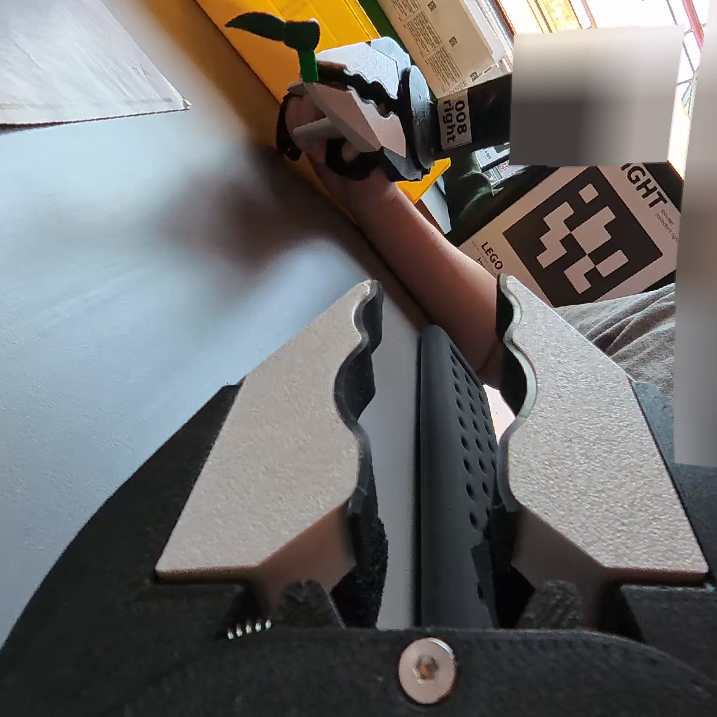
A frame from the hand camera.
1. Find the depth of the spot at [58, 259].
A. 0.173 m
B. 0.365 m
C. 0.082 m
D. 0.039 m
A.
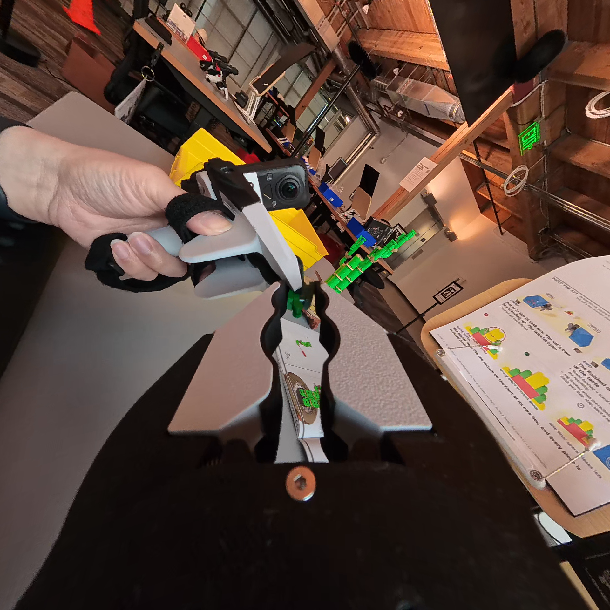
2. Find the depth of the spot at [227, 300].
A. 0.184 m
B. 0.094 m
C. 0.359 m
C.
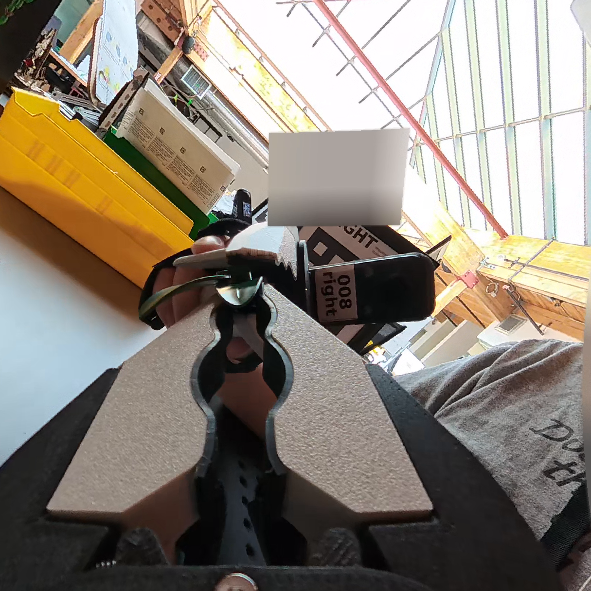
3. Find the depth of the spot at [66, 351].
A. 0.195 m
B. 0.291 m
B.
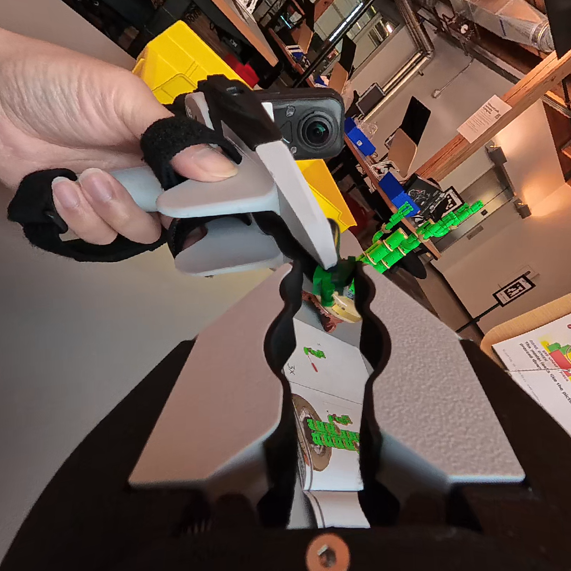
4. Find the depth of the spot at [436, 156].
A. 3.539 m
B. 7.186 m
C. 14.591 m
A.
